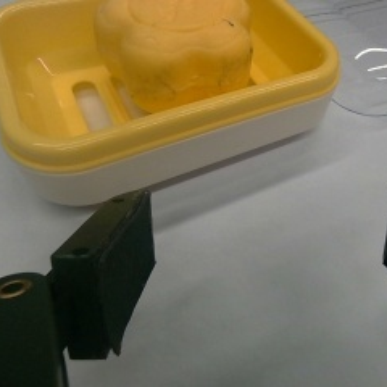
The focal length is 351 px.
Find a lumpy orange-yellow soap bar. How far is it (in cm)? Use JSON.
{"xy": [173, 49], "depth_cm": 12.3}
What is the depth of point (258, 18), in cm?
17.5
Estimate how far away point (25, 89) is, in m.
0.14
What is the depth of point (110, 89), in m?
0.16
